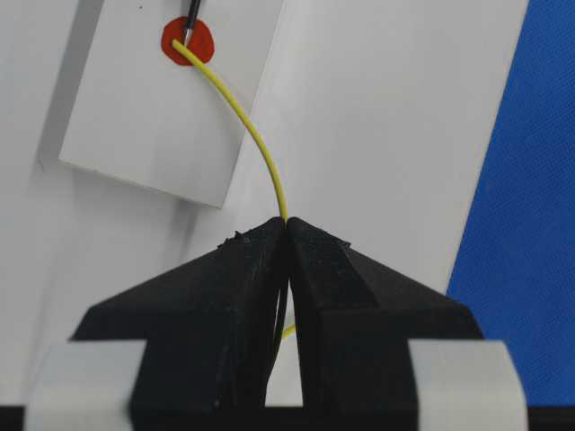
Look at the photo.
[INFO] est. distance the surface at [327, 320] to the iron seen at [191, 17] (mm): 133
[INFO] depth of the surface at [567, 365] (mm): 226
[INFO] sensor-to-iron seen at [191, 17] distance (mm): 179
[INFO] distance camera to the surface at [327, 320] (mm): 75
